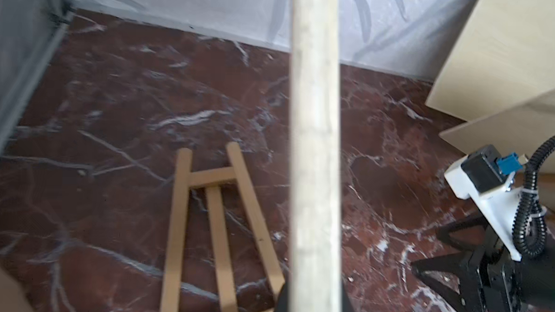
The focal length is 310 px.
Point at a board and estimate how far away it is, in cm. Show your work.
Position in the image: (315, 36)
Opposite edges: (289, 121), (339, 122)
Span in pixels = √((339 - 289)² + (122 - 121)²) = 50 px
Actual span ≈ 1.0 cm
Depth = focal length · actual span / span in pixels = 310 · 1.0 / 50 = 6.2 cm
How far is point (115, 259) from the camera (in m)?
0.385
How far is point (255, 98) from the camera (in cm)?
57.6
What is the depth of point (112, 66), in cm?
51.8
